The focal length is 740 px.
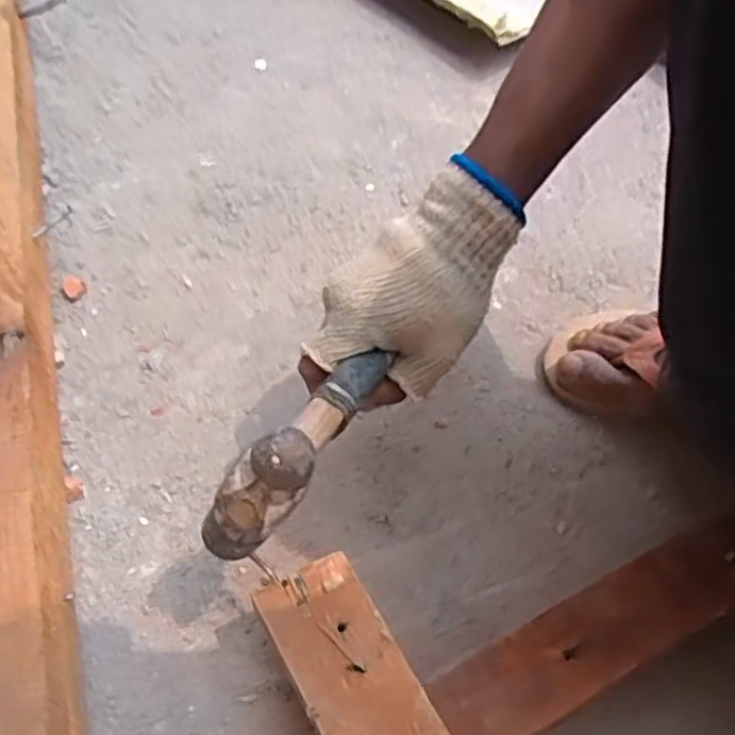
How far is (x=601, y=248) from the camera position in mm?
641

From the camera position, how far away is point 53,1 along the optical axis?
0.813 metres

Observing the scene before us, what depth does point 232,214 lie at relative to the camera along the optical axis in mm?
672

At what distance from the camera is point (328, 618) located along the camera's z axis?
378 mm

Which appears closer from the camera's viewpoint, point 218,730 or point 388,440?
point 218,730

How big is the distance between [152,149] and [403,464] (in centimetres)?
39.7

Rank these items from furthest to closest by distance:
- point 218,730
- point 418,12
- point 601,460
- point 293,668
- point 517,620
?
point 418,12, point 601,460, point 517,620, point 218,730, point 293,668

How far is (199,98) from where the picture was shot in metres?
0.772

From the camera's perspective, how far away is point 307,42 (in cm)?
82.6

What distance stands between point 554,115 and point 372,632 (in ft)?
0.908

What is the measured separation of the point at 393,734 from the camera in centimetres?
34.0

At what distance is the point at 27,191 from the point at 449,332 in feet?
1.220

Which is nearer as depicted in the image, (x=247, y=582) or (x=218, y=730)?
(x=218, y=730)

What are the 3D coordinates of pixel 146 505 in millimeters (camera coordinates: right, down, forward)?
(-153, 98, 494)

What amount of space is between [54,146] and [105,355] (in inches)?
10.35

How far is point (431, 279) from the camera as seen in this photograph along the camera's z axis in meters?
0.404

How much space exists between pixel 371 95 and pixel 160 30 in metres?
0.245

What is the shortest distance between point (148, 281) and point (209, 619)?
29.8cm

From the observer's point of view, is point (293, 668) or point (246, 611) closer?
point (293, 668)

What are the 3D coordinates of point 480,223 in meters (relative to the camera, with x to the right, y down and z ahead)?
(0.057, -0.069, 0.411)

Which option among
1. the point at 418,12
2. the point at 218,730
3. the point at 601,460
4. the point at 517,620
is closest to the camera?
the point at 218,730

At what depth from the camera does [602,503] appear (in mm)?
493

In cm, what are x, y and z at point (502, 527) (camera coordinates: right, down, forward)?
(8.9, 10.9, 48.2)
